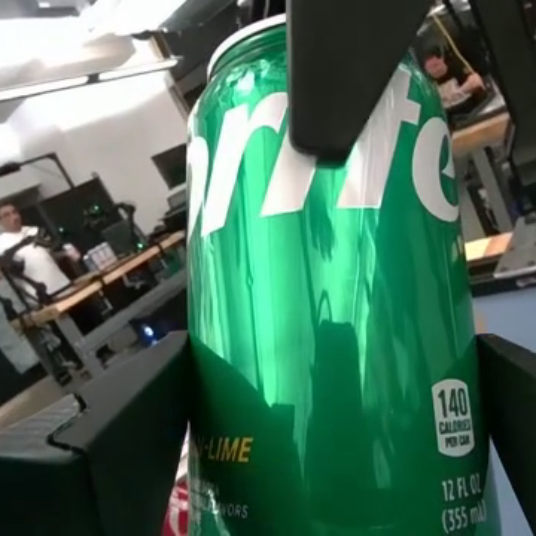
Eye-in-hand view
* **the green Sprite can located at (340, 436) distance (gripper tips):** 1.1 inches
